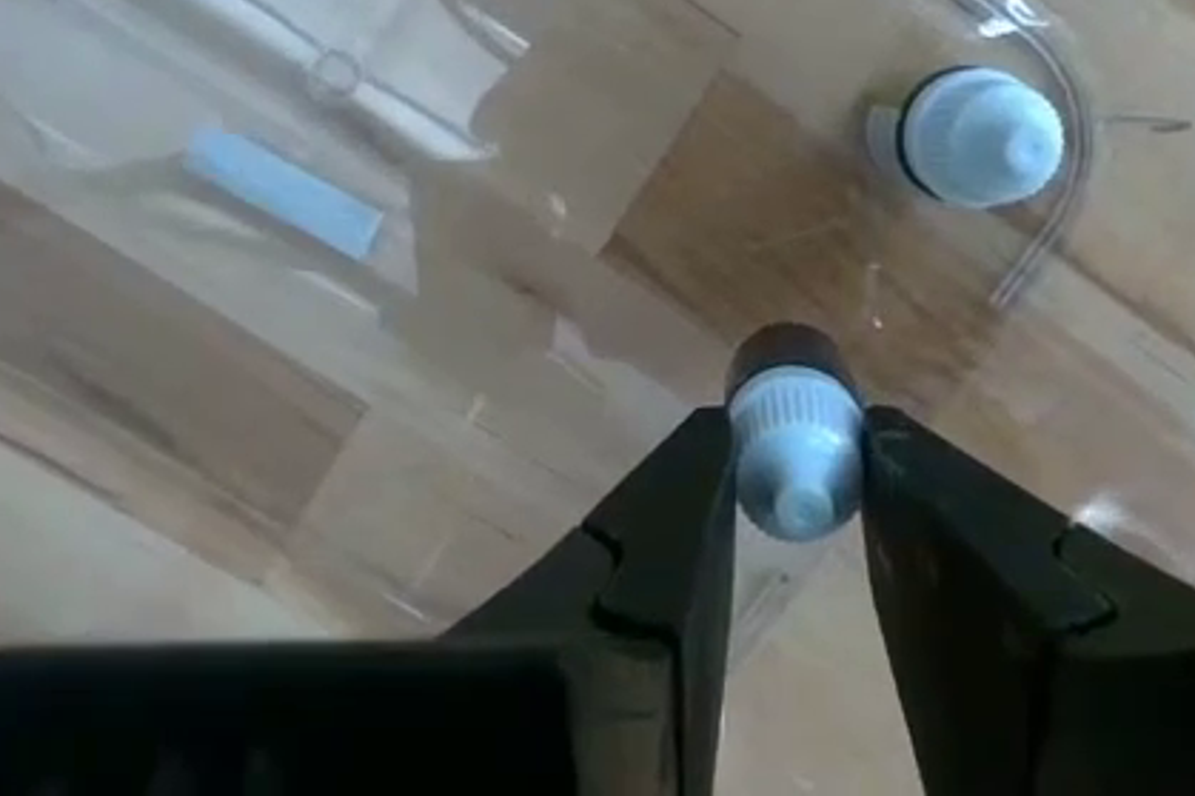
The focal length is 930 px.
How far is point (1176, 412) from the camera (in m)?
0.17
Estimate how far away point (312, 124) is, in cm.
15.4
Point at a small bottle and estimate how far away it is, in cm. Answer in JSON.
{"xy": [971, 141], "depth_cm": 11.7}
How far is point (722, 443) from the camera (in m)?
0.09
